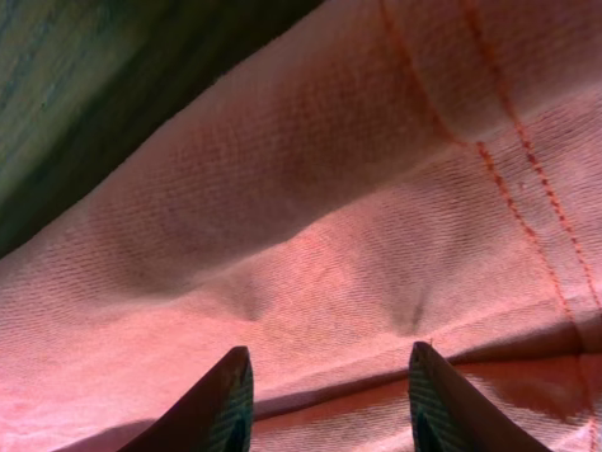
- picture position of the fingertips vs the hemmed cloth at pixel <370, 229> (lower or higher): lower
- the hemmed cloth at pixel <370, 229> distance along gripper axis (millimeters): 5
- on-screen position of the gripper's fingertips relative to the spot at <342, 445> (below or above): above
